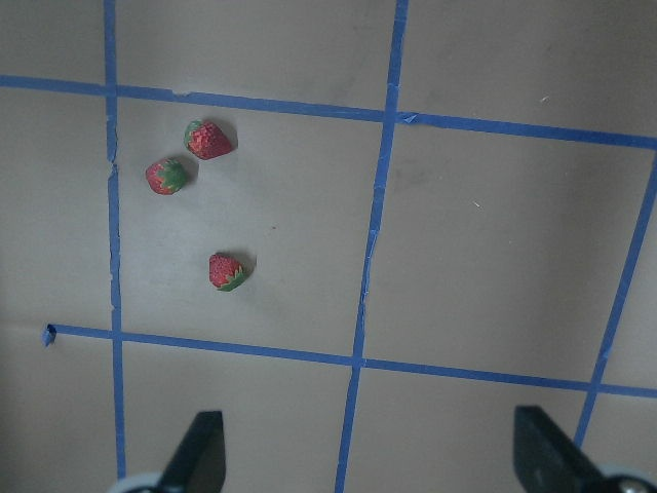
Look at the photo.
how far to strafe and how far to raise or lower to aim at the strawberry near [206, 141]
Left by 11.7cm and up by 12.1cm.
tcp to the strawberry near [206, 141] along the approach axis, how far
24.8cm.
